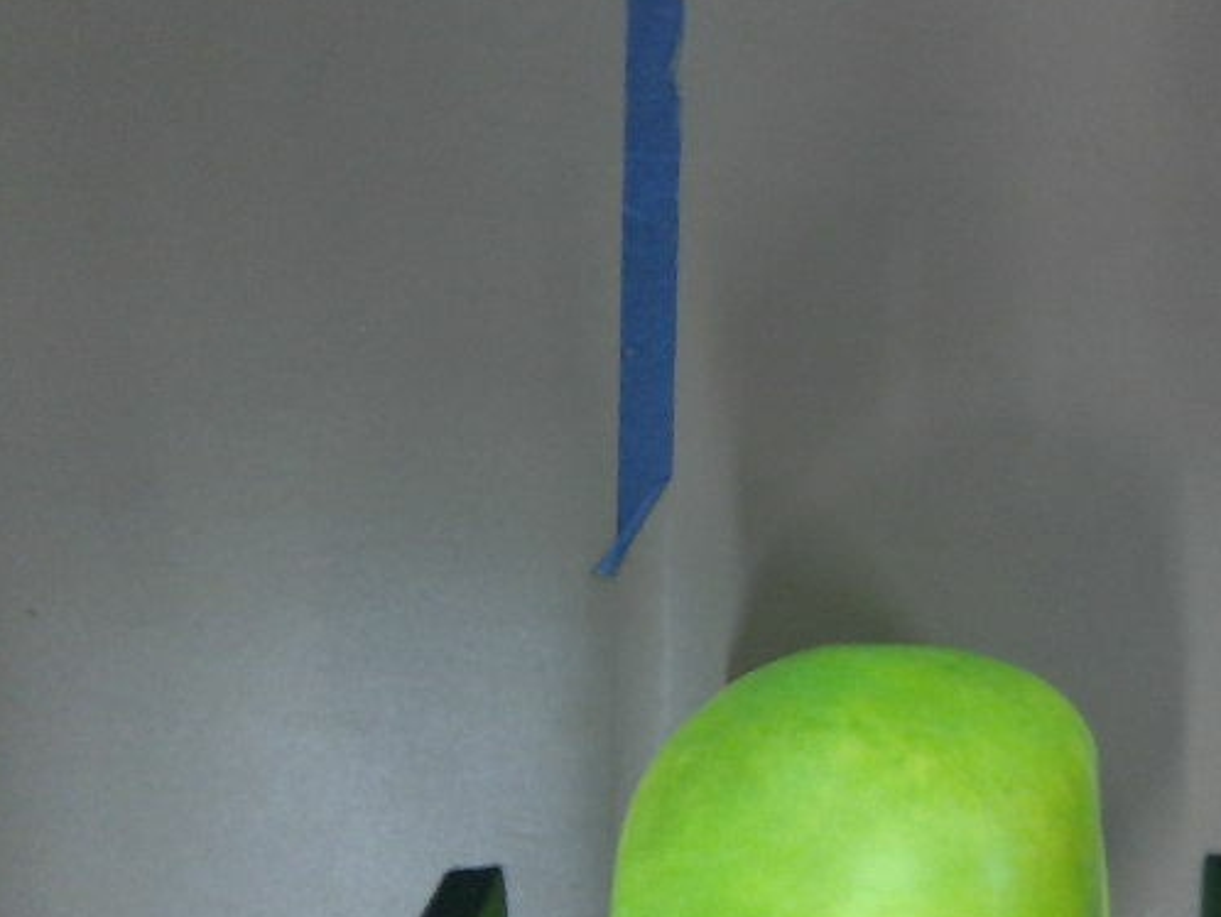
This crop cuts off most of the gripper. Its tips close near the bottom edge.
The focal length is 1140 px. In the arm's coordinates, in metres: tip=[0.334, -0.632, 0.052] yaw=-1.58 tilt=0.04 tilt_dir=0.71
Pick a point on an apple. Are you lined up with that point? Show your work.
Apple: pixel (864, 866)
Where the gripper would land: (846, 886)
Gap right in the picture ≈ 0.002 m
Gap up in the picture ≈ 0.005 m
Picture right, in the arm's axes = (cos(yaw), sin(yaw)) = (cos(-1.58), sin(-1.58)) = (-0.009, -1.000)
Picture up, in the arm's axes = (-sin(yaw), cos(yaw)) = (1.000, -0.009)
Move = gap right × picture right + gap up × picture up = 0.002 × (-0.009, -1.000) + 0.005 × (1.000, -0.009) = (0.005, -0.002) m
Goal = tip + move = (0.334, -0.632) + (0.005, -0.002) = (0.339, -0.634) m
Distance to move = √(0.005² + (-0.002)²) = 0.005 m
Lined up (within 0.02 m)? 0.005 < 0.02, so yes
